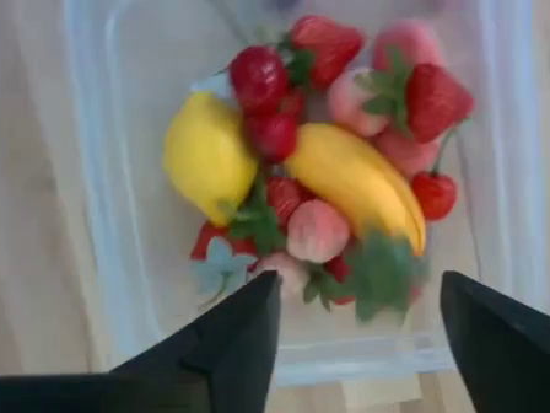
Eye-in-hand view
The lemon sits 10 cm from the gripper's fingertips.
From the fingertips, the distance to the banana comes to 7 cm.
